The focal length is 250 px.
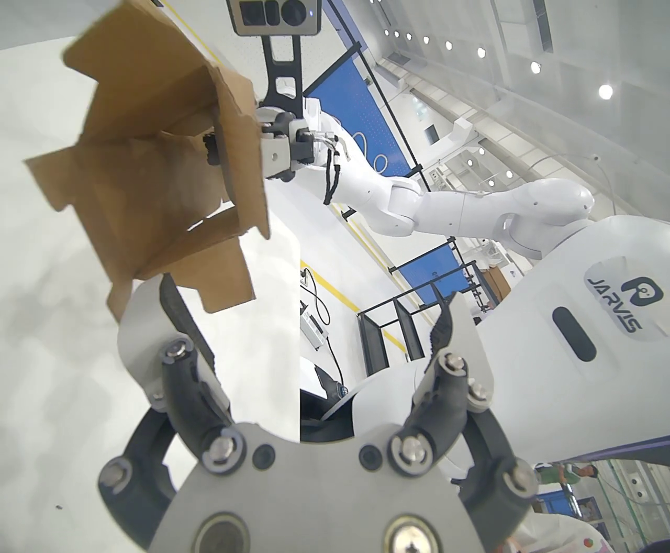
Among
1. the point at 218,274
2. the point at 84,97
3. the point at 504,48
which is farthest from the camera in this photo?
the point at 504,48

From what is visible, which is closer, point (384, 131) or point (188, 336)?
point (188, 336)

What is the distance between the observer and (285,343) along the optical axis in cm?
48.7

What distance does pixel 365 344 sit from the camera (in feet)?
7.137

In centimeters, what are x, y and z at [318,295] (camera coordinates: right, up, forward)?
(-1.6, -11.4, 200.3)

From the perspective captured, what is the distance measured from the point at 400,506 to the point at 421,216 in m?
0.465

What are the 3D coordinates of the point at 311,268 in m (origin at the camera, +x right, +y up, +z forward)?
(-0.079, 0.099, 2.119)

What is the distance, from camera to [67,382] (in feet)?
0.661

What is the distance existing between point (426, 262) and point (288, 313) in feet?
13.337

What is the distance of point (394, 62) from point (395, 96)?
37.00 inches

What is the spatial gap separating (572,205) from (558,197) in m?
0.022

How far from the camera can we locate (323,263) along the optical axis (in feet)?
7.678

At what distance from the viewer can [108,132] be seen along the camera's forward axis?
0.110 m

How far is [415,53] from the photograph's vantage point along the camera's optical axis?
16.401 ft

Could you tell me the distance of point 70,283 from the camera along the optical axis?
0.236m

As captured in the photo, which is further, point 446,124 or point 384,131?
point 446,124

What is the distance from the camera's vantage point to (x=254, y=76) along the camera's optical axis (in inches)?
94.94

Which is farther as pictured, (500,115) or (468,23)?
(500,115)

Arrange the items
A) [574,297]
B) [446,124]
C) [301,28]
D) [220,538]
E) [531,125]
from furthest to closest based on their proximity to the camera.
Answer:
[446,124]
[531,125]
[574,297]
[301,28]
[220,538]

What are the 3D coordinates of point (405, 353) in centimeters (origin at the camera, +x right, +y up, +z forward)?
(101.9, -86.9, 299.1)

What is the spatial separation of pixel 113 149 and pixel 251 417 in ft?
1.128

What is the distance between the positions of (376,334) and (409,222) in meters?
2.046

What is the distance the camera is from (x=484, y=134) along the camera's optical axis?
14.793ft
